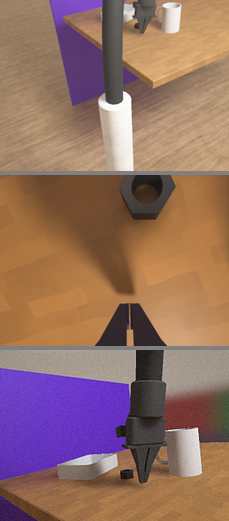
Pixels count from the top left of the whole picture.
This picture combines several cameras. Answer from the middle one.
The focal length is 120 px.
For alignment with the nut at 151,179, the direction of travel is right.
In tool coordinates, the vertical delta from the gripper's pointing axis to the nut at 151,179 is 0.10 m up.
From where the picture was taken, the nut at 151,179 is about 0.08 m away.
